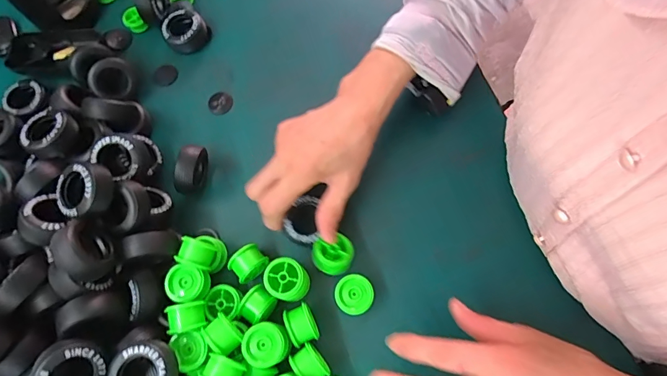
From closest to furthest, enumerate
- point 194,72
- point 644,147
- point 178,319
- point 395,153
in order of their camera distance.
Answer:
1. point 644,147
2. point 178,319
3. point 395,153
4. point 194,72

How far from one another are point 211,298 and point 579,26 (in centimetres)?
34.7

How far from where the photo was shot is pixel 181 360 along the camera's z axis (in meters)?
0.337

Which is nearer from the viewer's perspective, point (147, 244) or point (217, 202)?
point (147, 244)

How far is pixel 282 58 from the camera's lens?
48.5 cm

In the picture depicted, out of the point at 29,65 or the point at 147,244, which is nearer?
the point at 147,244

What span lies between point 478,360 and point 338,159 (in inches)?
7.42

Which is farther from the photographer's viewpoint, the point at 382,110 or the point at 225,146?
the point at 225,146

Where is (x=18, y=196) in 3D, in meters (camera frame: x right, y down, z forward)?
(-0.280, 0.007, 0.359)

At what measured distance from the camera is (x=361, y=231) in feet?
1.355

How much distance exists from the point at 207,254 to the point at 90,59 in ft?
0.880

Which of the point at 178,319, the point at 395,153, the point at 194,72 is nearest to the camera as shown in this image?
the point at 178,319

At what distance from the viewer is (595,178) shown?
0.780ft

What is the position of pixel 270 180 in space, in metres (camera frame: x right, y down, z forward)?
(-0.057, -0.007, 0.366)

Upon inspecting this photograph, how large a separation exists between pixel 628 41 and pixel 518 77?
8.9 centimetres

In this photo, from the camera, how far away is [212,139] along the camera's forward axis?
0.448 metres

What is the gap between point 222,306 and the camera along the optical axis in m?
0.369

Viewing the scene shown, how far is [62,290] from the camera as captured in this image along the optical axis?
0.332 meters

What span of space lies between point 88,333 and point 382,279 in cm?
25.6

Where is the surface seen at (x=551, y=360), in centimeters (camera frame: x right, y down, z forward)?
(15.2, 12.1, 28.3)

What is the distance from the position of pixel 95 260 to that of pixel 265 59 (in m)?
0.286

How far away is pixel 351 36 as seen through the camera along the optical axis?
48.9 cm

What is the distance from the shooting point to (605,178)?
23.2 cm
